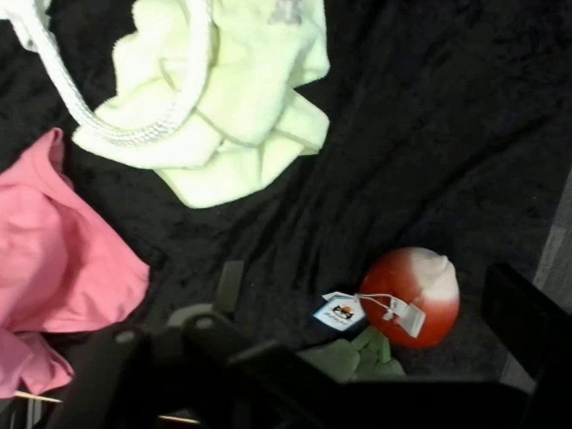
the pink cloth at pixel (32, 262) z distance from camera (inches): 13
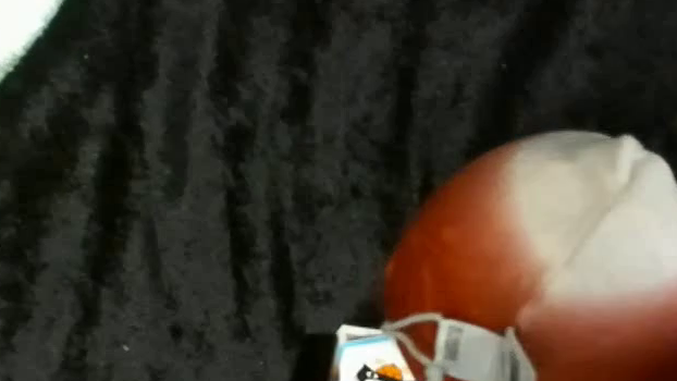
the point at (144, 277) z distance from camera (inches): 10
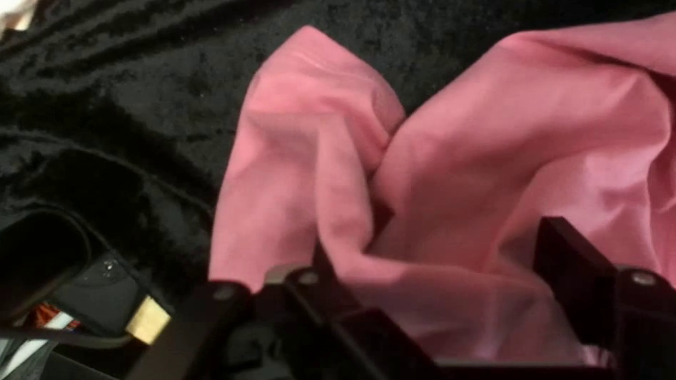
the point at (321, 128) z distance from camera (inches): 7
